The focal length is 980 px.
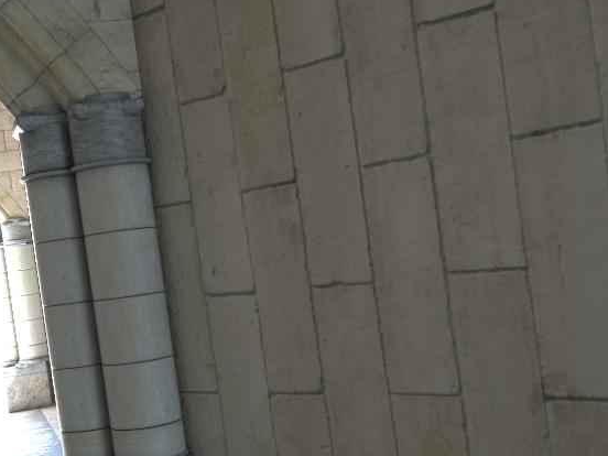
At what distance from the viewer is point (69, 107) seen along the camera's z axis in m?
3.42

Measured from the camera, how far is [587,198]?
8.08ft

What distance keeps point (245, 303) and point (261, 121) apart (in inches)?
24.0

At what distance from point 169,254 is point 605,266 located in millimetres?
1632

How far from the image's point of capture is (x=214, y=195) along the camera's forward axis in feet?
11.0

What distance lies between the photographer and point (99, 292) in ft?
11.1

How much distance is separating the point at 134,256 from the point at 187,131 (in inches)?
18.5

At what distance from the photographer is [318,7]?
2983mm

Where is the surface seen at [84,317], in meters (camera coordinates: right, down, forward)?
(-0.79, 0.32, 3.46)

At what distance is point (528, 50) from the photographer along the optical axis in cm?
255

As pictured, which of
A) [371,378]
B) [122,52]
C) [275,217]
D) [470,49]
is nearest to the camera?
[470,49]

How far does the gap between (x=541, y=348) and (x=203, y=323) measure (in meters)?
1.30

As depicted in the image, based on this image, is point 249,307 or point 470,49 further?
point 249,307

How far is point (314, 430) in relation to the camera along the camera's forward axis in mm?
3115

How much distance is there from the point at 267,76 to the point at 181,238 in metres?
0.69

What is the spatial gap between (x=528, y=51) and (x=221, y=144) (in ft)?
3.74

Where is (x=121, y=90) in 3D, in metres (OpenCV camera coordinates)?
(-0.64, -0.48, 3.43)

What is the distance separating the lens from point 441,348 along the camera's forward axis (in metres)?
2.77

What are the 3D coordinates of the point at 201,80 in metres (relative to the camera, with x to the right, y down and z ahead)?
(-0.35, -0.50, 3.34)

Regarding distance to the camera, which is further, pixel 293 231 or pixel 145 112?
pixel 145 112

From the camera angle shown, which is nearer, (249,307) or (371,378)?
(371,378)

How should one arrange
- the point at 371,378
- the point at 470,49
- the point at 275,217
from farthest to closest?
the point at 275,217
the point at 371,378
the point at 470,49

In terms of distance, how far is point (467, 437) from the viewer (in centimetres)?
274
